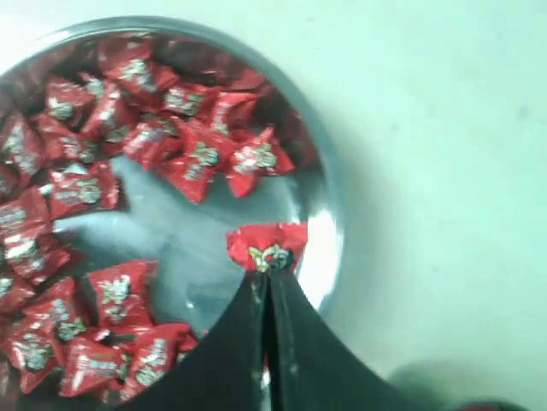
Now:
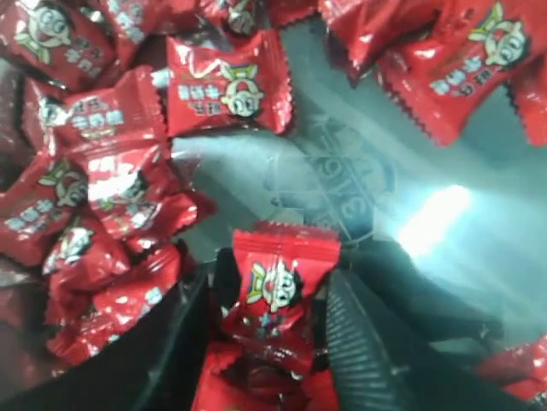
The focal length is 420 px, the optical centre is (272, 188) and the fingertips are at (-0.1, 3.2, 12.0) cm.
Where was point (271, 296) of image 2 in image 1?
[115, 297]
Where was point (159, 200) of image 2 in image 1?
[46, 253]
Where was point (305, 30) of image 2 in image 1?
[124, 157]
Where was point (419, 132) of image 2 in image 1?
[186, 198]
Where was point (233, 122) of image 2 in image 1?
[87, 206]
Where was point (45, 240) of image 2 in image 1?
out of view
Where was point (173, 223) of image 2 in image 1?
[55, 264]
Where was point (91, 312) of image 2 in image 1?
[13, 324]
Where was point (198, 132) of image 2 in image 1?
[69, 214]
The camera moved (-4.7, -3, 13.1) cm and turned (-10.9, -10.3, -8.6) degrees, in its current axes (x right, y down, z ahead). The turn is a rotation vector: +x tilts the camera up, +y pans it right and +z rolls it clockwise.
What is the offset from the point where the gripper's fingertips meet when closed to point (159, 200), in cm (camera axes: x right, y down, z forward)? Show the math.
Match in image 1: (46, 253)
Lens distortion: small
Without the rotation = (46, 253) rotated by (10.9, 10.3, 8.6) degrees = (136, 144)
Parallax in y = 144 - 200 = -56 px
Pixels from centre = 144 - 188 = -44 px
Depth = (focal length · move down - pixels from centre · move ahead) / parallax = (420 · (-3) - (-44) · 13.1) / (-56) = (-1260 - (-576.4)) / (-56) = -683.6 / (-56) = 12.2 cm
Right of the camera = (x - centre x) · depth / focal length = (159 - 272) · 12.2 / 420 = -3.3 cm
Down from the camera = (y - centre y) · depth / focal length = (200 - 188) · 12.2 / 420 = 0.3 cm
From the fingertips = (right, down, depth) - fingertips = (-3.3, 0.3, 12.2) - (-0.1, 3.2, 12.0) = (-3.2, -2.9, 0.2) cm
Would closing now pinch that exact spot? no
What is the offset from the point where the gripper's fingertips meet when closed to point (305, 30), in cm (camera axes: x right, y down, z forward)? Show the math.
Match in image 1: (124, 157)
Lens distortion: small
Without the rotation = (124, 157) rotated by (10.9, 10.3, 8.6) degrees = (213, 62)
Parallax in x = 213 - 305 = -92 px
Pixels from centre = 213 - 272 = -59 px
Depth = (focal length · move right - pixels from centre · move ahead) / parallax = (420 · (-4.7) - (-59) · 13.1) / (-92) = (-1974 - (-772.9)) / (-92) = -1201.1 / (-92) = 13.1 cm
Right of the camera = (x - centre x) · depth / focal length = (305 - 272) · 13.1 / 420 = 1.0 cm
Down from the camera = (y - centre y) · depth / focal length = (30 - 188) · 13.1 / 420 = -4.9 cm
From the fingertips = (right, down, depth) - fingertips = (1.0, -4.9, 13.1) - (-0.1, 3.2, 12.0) = (1.1, -8.1, 1.1) cm
Would closing now pinch that exact spot? no
